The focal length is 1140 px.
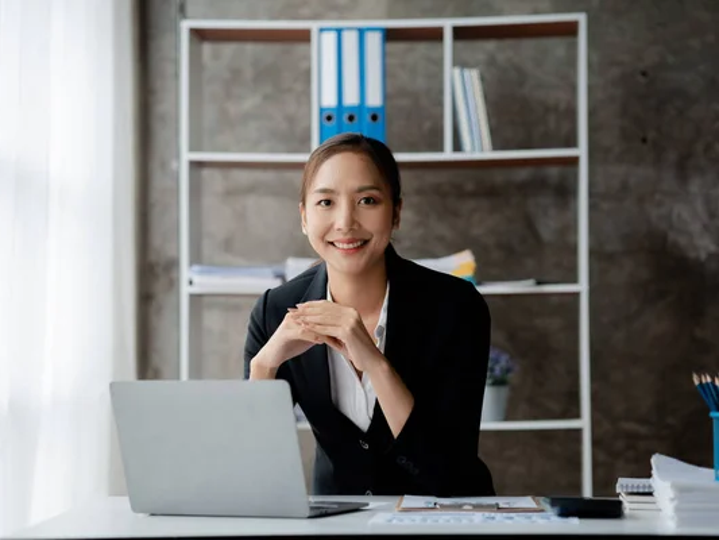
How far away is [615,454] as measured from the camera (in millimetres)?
3903

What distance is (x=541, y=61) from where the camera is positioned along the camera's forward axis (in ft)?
13.0

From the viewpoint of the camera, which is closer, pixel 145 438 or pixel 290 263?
pixel 145 438

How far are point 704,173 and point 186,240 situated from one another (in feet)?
5.80

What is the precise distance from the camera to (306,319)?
81.0 inches

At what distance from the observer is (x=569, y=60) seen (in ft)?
12.9

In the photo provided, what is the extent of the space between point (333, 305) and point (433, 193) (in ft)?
6.33

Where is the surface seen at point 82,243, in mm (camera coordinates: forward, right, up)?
(3232, -786, 75)

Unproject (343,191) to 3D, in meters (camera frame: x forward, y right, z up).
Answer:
(2.25, -0.03, 0.16)

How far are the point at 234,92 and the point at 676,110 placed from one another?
153cm

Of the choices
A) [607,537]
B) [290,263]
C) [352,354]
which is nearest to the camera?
[607,537]

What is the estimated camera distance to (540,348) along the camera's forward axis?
154 inches

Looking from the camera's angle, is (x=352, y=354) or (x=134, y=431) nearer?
(x=134, y=431)

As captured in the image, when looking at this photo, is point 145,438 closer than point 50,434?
Yes

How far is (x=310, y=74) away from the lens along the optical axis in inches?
158

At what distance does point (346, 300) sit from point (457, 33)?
154 cm

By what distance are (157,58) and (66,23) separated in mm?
907

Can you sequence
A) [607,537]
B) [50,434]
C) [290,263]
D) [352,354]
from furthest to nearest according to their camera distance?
[290,263] → [50,434] → [352,354] → [607,537]

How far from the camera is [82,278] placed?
10.5ft

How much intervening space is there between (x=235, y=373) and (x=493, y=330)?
91 centimetres

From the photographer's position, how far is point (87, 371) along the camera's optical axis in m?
3.23

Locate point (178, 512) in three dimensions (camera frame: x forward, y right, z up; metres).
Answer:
(1.74, -0.28, -0.37)

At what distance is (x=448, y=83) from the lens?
350 cm
